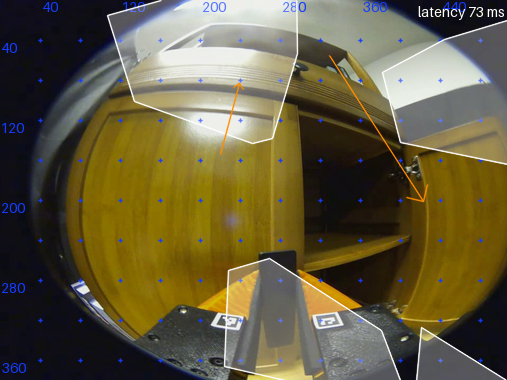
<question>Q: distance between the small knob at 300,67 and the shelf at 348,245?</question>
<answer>32 cm</answer>
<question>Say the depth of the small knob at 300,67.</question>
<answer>18 cm</answer>
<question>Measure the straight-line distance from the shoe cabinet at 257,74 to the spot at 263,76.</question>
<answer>1 cm</answer>
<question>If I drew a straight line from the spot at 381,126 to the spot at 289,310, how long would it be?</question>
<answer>33 cm</answer>
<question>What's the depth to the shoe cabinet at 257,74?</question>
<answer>17 cm</answer>
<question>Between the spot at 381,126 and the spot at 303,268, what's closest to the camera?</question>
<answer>the spot at 303,268</answer>
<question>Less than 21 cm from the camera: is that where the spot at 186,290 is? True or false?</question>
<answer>true</answer>
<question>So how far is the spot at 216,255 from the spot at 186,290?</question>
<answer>5 cm</answer>
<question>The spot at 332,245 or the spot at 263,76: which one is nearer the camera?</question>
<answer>the spot at 263,76</answer>
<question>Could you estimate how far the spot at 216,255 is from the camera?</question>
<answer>13 cm</answer>
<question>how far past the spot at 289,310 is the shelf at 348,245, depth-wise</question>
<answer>12 cm</answer>
